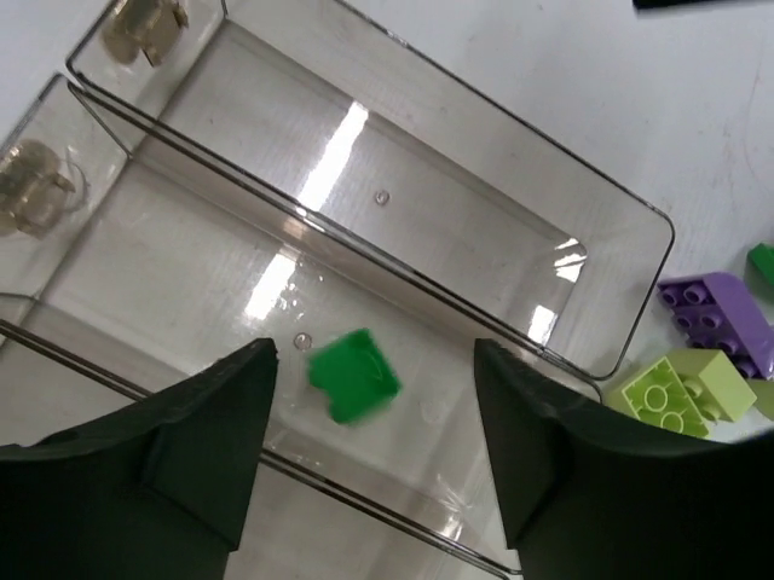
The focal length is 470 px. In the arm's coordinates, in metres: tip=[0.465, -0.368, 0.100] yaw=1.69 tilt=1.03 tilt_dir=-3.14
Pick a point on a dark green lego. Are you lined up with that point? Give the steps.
Dark green lego: pixel (351, 369)
Where the gripper would land if lowered straight down: (353, 350)
Gap right in the image ≈ -0.002 m
Gap up in the image ≈ -0.008 m
Image right, in the arm's axes = (cos(yaw), sin(yaw)) = (cos(1.69), sin(1.69)) = (-0.119, 0.993)
Image up, in the arm's axes = (-sin(yaw), cos(yaw)) = (-0.993, -0.119)
Move = gap right * image right + gap up * image up = -0.002 * (-0.119, 0.993) + (-0.008) * (-0.993, -0.119) = (0.008, -0.001) m
New position = tip + move = (0.465, -0.368) + (0.008, -0.001) = (0.473, -0.369) m
Length of the move = sqrt(0.008^2 + (-0.001)^2) = 0.008 m
Lined up (within 0.02 m)? 0.008 < 0.02, so yes
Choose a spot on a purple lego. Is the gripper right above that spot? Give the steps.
Purple lego: pixel (716, 313)
Where the gripper would land if lowered straight down: (353, 350)
Gap right in the image ≈ 0.184 m
Gap up in the image ≈ 0.017 m
Image right, in the arm's axes = (cos(yaw), sin(yaw)) = (cos(1.69), sin(1.69)) = (-0.119, 0.993)
Image up, in the arm's axes = (-sin(yaw), cos(yaw)) = (-0.993, -0.119)
Move = gap right * image right + gap up * image up = 0.184 * (-0.119, 0.993) + 0.017 * (-0.993, -0.119) = (-0.039, 0.181) m
New position = tip + move = (0.465, -0.368) + (-0.039, 0.181) = (0.426, -0.187) m
Length of the move = sqrt((-0.039)^2 + 0.181^2) = 0.185 m
Lined up (within 0.02 m)? 0.185 >= 0.02, so no
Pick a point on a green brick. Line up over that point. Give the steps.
Green brick: pixel (710, 377)
Where the gripper would land if lowered straight down: (353, 350)
Gap right in the image ≈ 0.174 m
Gap up in the image ≈ -0.015 m
Image right, in the arm's axes = (cos(yaw), sin(yaw)) = (cos(1.69), sin(1.69)) = (-0.119, 0.993)
Image up, in the arm's axes = (-sin(yaw), cos(yaw)) = (-0.993, -0.119)
Move = gap right * image right + gap up * image up = 0.174 * (-0.119, 0.993) + (-0.015) * (-0.993, -0.119) = (-0.006, 0.175) m
New position = tip + move = (0.465, -0.368) + (-0.006, 0.175) = (0.459, -0.193) m
Length of the move = sqrt((-0.006)^2 + 0.175^2) = 0.175 m
Lined up already (within 0.02 m)? 0.175 >= 0.02, so no
